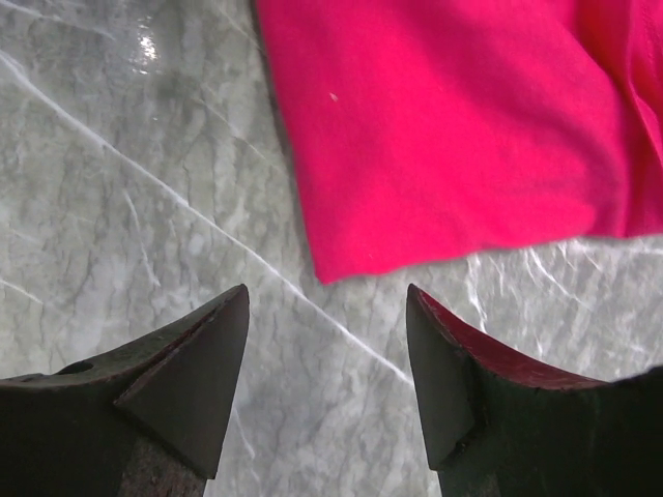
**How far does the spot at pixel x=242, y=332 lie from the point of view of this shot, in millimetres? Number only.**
141

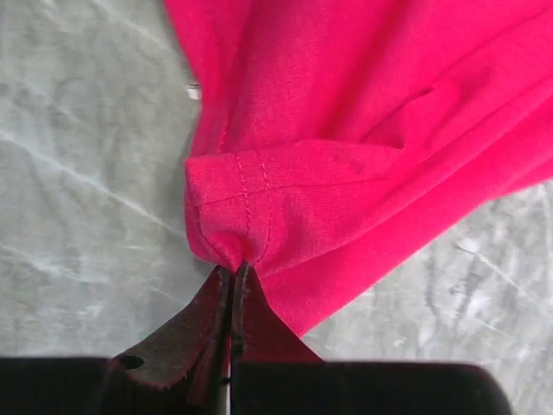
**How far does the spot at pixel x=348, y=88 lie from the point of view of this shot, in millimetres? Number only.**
159

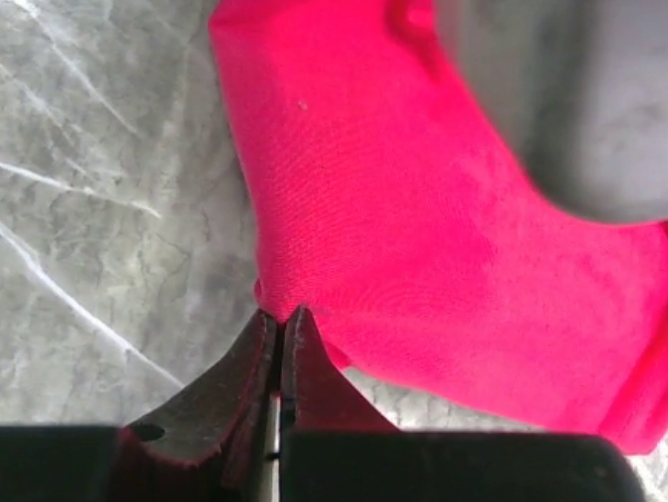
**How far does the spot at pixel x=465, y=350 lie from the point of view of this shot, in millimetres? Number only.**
216

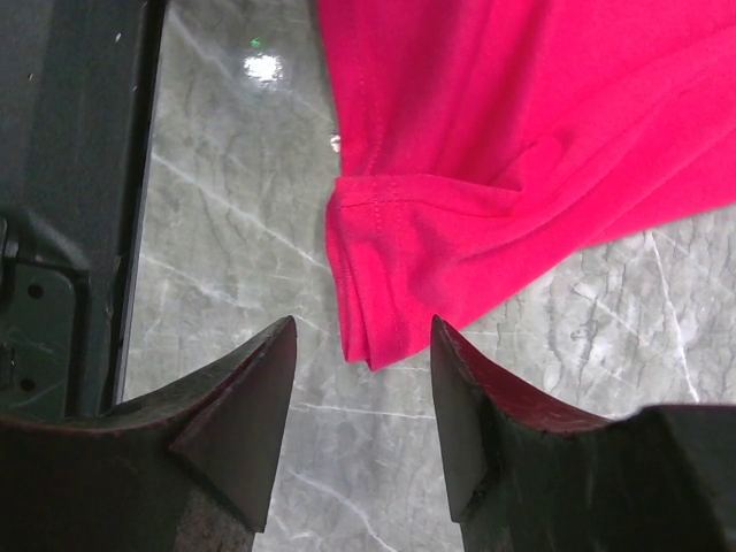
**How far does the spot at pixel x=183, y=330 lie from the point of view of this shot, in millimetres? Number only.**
194

